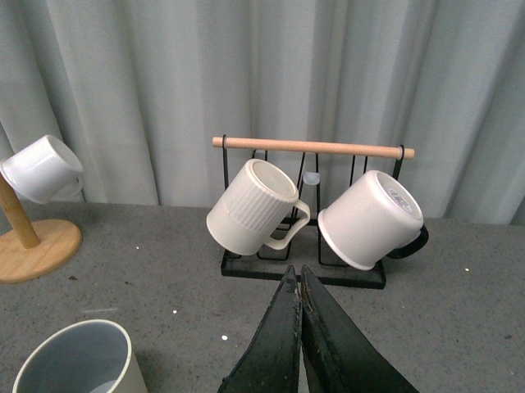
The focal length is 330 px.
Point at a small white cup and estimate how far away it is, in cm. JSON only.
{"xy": [43, 168], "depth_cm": 41.4}
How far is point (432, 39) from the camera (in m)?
0.467
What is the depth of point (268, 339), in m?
0.068
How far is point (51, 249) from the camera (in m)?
0.486
